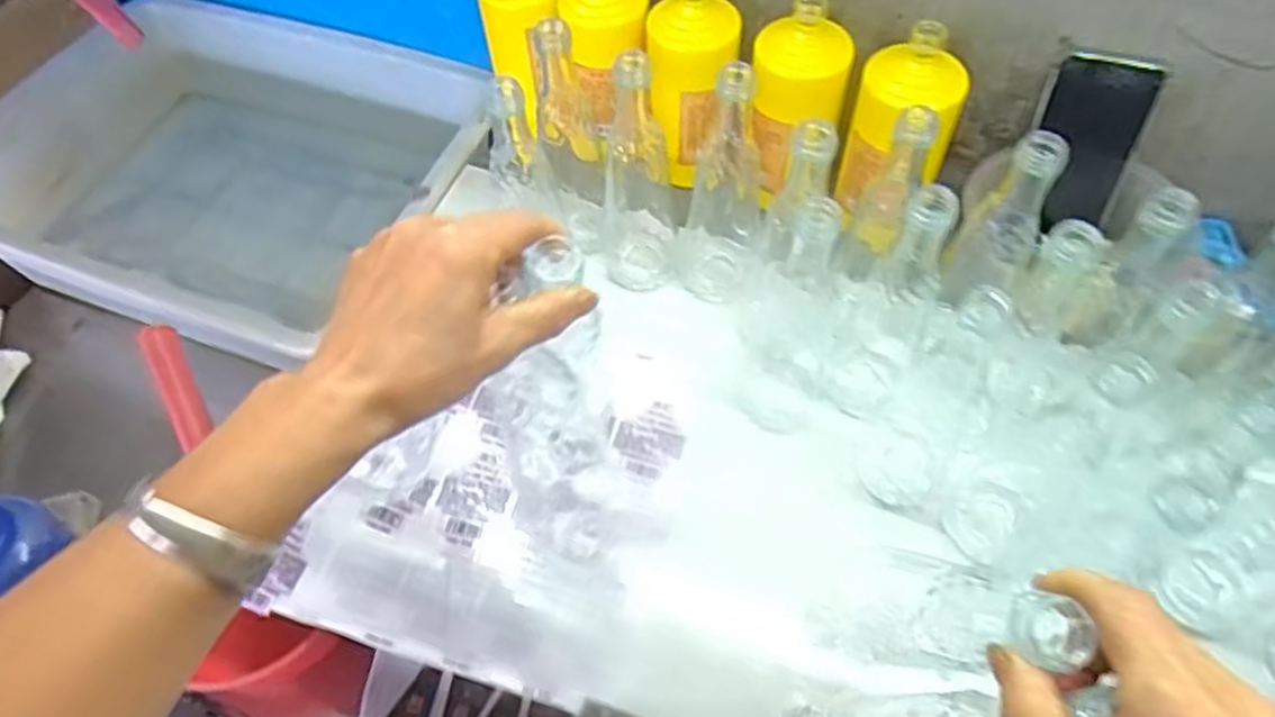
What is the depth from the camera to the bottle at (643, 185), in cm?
64.0
